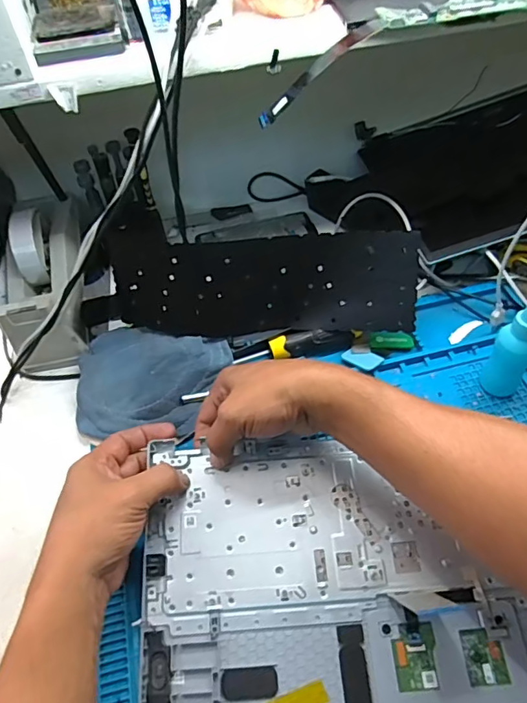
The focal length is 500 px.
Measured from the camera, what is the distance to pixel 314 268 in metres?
0.51

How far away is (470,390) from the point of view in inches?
19.65

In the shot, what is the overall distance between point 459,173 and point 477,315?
192mm

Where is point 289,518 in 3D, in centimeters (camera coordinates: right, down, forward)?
(2.1, 13.7, 40.6)

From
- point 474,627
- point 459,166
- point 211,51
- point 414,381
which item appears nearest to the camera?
point 474,627

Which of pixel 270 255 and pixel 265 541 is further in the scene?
pixel 270 255

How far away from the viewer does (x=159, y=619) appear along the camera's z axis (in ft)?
1.22

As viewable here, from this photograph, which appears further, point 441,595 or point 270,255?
point 270,255

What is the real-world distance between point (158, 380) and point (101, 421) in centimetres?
6.8

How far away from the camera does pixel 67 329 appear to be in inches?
20.48

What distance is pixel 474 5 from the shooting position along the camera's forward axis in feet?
1.25

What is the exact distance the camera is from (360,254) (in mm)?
499

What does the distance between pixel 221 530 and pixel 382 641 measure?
14.4 cm

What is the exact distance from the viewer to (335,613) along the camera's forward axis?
0.37 meters

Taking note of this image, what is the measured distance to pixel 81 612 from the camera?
327 millimetres

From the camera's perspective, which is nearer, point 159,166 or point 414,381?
point 414,381

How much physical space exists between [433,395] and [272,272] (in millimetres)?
205

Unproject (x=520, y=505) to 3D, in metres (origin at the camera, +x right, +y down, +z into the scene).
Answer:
(0.146, 0.087, 0.280)

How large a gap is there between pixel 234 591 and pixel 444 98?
622mm

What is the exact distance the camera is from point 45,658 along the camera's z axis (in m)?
0.31

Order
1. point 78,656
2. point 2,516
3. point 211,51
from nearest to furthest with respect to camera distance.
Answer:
1. point 78,656
2. point 211,51
3. point 2,516

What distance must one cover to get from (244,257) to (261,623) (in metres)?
0.33

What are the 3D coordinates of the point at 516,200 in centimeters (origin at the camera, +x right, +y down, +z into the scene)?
(28.5, -17.0, 55.6)
